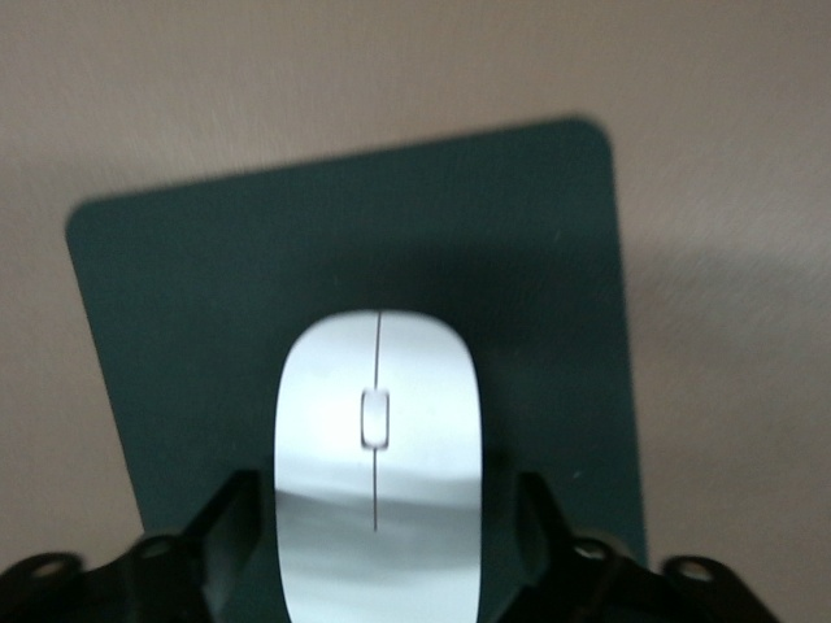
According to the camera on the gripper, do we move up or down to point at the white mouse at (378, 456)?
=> Up
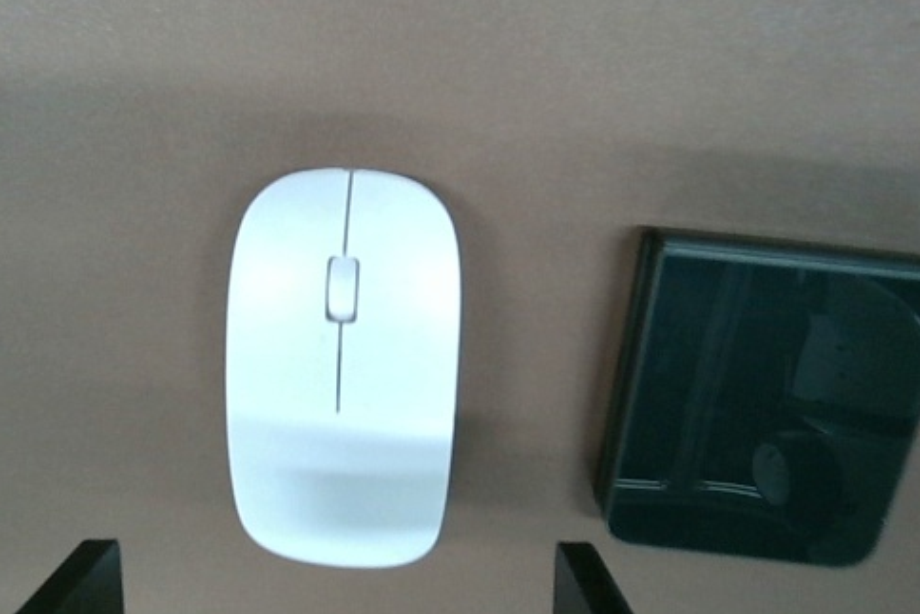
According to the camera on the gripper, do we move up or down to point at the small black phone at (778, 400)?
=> Up
